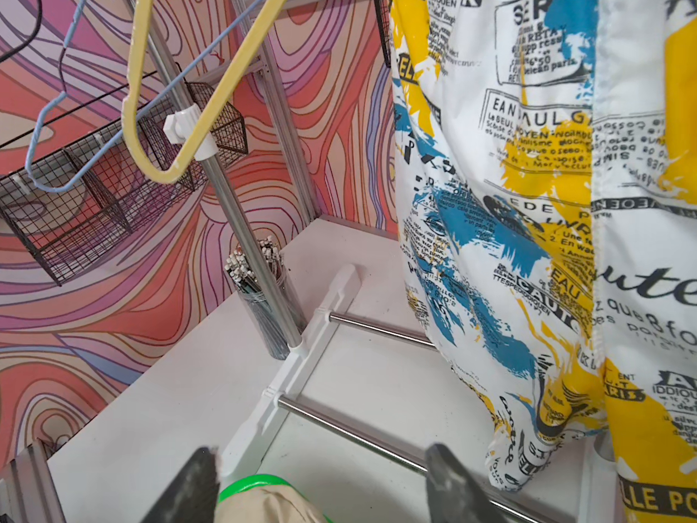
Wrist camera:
Q1. Is the printed shorts at [609, 209] farther from the camera than the surface at [70, 234]? Answer in JSON.
A1. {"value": false}

Q2. How much distance separates the camera from the surface at [437, 300]? Measure in centimetres. Answer in JSON.
A2. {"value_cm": 38.6}

Q3. How much farther into the scene does the surface at [600, 511] lie than the surface at [504, 295]? Measure in centimetres. Answer in JSON.
A3. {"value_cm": 7.2}

Q4. Between the surface at [147, 332] and the surface at [545, 260], what's closest to the camera? Answer in JSON.
A4. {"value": "surface at [545, 260]"}

Q5. How far apart are the printed shorts at [609, 209] and the surface at [600, 511] in real space, point to point? Measure in centimetres. Answer in JSON.
A5. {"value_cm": 32.7}

Q6. How distant is the surface at [437, 300] from the surface at [70, 234]? Measure in centimetres. Answer in JSON.
A6. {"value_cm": 59.5}

